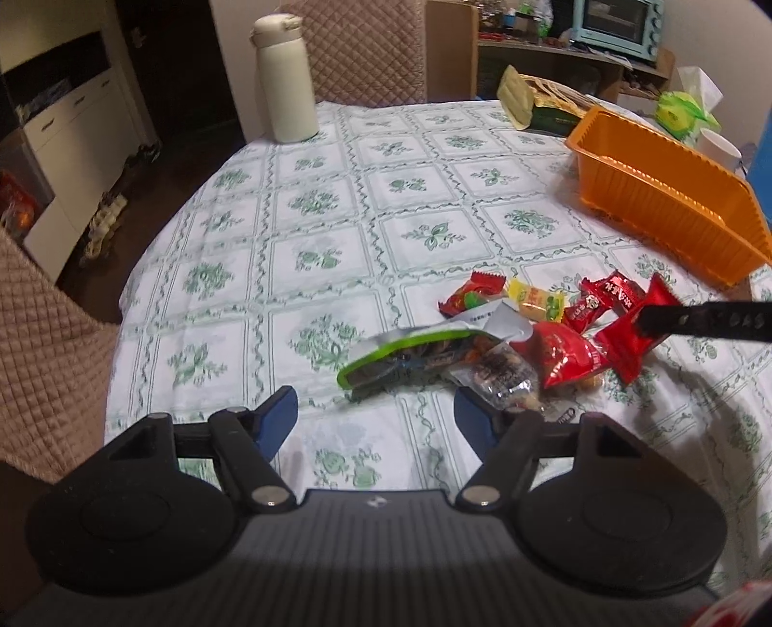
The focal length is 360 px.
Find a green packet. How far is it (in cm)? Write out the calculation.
Location: (462, 338)
Endpoints: (338, 372), (525, 318)
Size in pixels = sqrt((525 - 338)^2 + (372 - 318)^2) = 195 px
True size ≈ 10.7 cm
Depth = focal length * true size / size in pixels = 360 * 10.7 / 195 = 19.8 cm
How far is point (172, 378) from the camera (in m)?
0.235
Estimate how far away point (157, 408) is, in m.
0.220
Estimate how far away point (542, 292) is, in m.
0.248
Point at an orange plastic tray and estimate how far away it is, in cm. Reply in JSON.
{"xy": [674, 197], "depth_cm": 23.4}
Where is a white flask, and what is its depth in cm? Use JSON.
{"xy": [282, 60], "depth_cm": 36.7}
